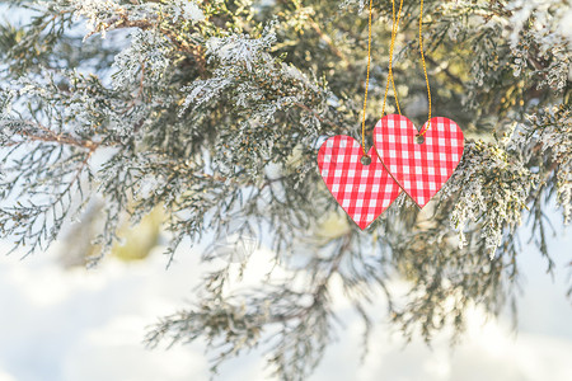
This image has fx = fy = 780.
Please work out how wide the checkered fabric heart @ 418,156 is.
4.9 centimeters
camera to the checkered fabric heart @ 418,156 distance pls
42.8 centimeters
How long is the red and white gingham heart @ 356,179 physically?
5.2 centimeters
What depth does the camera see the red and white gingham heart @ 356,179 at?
44.4 centimeters
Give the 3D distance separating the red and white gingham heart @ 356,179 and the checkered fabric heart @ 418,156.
3.9 centimeters
